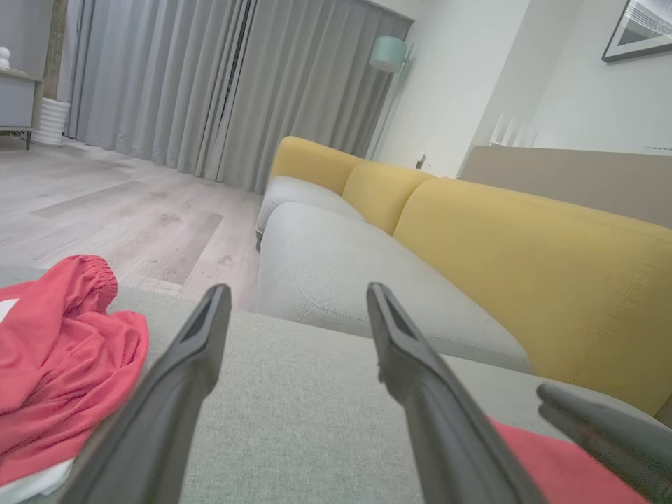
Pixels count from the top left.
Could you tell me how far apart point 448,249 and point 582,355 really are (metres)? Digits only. 0.6
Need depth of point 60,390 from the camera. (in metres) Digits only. 0.2
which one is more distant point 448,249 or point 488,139 point 488,139
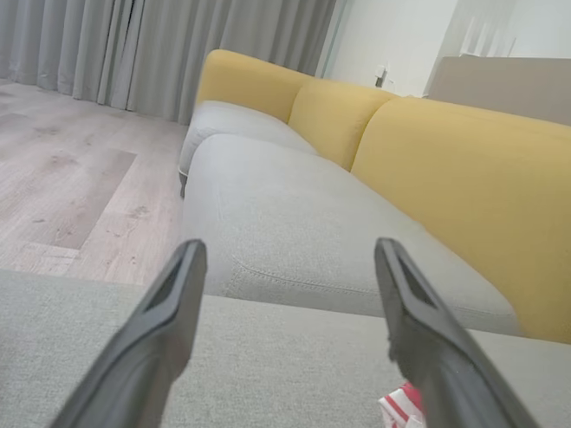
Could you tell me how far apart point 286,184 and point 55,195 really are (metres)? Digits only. 0.9
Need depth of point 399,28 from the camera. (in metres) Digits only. 2.3
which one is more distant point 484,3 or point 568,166 point 484,3
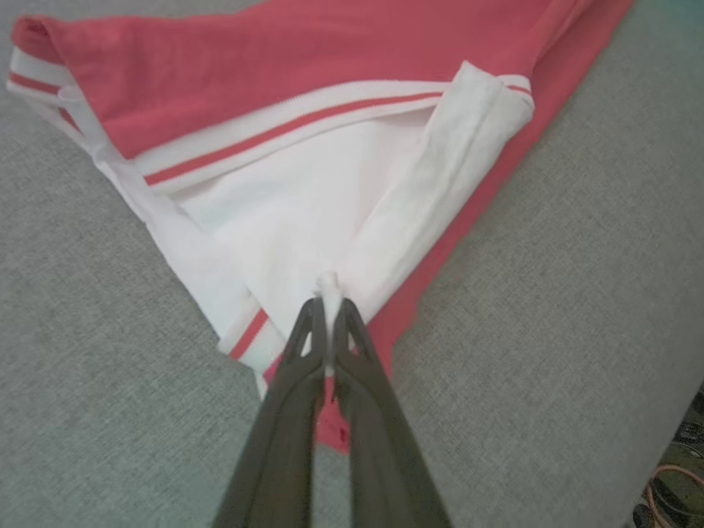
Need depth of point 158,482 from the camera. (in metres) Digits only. 0.1
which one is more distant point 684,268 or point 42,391 point 684,268
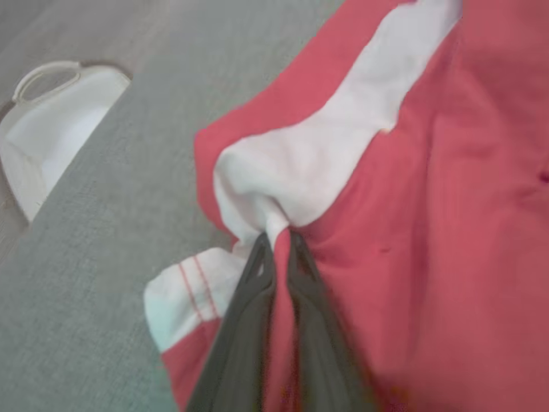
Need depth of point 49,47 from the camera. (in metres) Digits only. 0.7
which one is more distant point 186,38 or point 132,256 point 186,38
